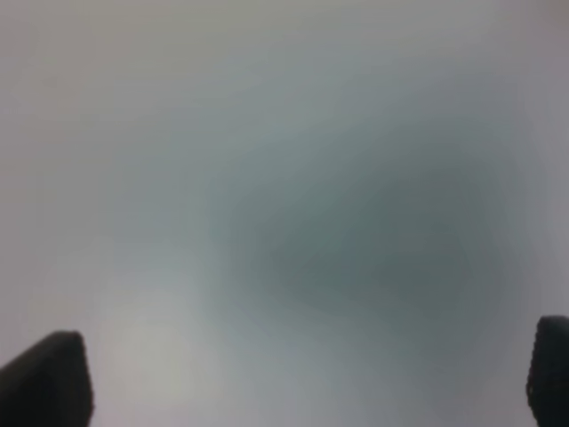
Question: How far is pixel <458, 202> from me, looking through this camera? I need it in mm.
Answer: It's about 313 mm away.

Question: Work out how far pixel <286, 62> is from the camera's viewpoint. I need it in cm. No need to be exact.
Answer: Estimated at 32 cm.

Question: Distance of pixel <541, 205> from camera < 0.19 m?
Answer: nope

